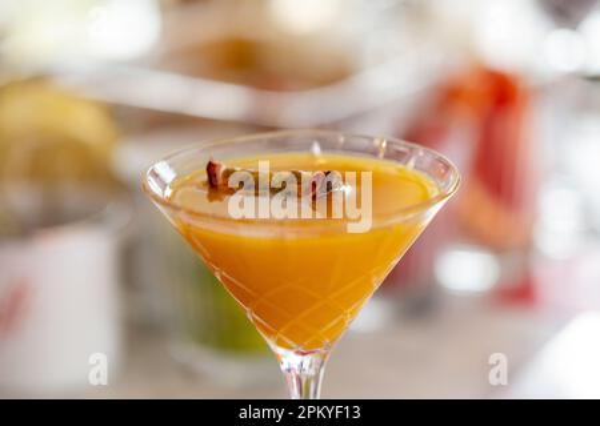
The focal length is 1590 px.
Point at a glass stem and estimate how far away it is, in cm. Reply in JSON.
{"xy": [303, 373], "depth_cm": 56.0}
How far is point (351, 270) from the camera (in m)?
0.526
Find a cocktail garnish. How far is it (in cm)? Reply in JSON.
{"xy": [300, 177], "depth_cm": 51.6}
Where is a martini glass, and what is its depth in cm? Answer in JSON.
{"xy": [303, 250], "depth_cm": 50.9}
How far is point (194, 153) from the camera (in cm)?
55.1
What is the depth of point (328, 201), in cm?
51.6
